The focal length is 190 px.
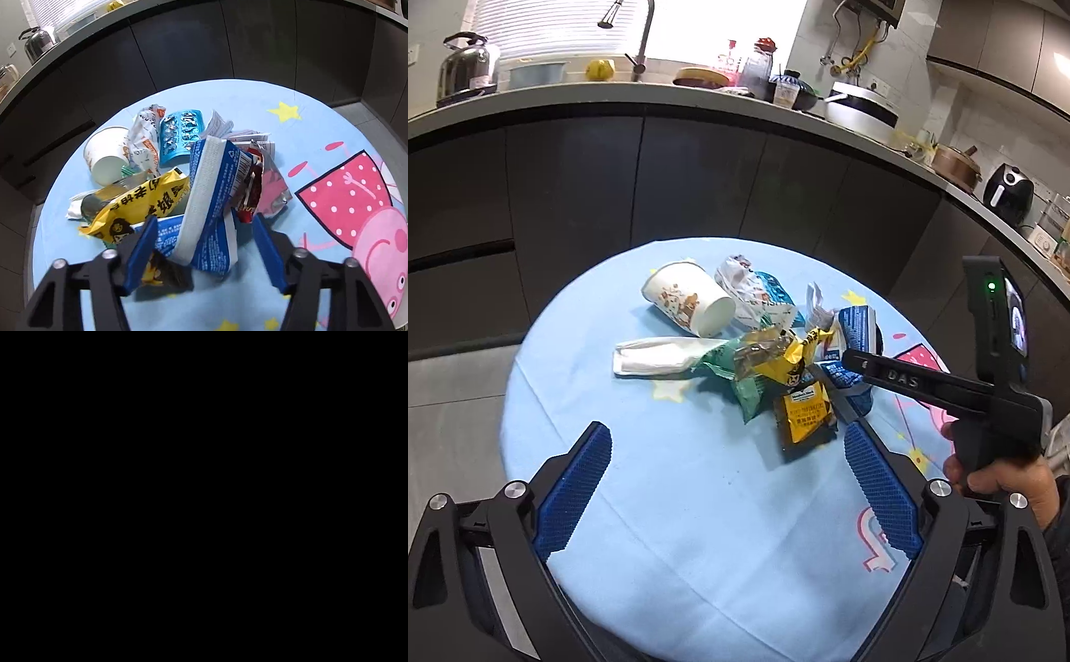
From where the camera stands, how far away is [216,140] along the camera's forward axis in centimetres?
12.5

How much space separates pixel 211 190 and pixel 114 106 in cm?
77.8

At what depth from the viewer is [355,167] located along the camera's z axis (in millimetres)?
170

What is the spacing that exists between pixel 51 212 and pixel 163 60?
638 millimetres

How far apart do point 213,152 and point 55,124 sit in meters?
0.938

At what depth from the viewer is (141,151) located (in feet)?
0.689

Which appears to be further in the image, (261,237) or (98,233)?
(98,233)

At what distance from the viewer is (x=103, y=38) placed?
496mm

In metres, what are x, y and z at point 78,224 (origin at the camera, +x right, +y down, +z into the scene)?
(-0.181, 0.084, 0.213)

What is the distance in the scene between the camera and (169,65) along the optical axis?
0.656m

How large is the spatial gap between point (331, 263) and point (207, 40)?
0.759 metres

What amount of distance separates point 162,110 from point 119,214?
18.7cm

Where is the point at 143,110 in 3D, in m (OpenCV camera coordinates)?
(-0.091, -0.083, 0.261)

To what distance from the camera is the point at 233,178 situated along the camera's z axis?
5.10 inches

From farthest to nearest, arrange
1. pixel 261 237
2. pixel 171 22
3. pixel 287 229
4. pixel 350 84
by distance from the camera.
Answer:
1. pixel 350 84
2. pixel 171 22
3. pixel 287 229
4. pixel 261 237

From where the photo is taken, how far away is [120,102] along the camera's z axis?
0.720 m

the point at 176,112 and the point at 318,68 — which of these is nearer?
the point at 176,112

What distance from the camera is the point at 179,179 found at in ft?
0.533

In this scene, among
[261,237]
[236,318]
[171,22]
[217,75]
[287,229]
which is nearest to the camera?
[261,237]

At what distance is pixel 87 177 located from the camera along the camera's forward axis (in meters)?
0.266

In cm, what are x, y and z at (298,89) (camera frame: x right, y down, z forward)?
(50.7, -41.6, 85.7)

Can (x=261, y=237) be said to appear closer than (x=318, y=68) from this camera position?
Yes

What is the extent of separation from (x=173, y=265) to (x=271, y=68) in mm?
876
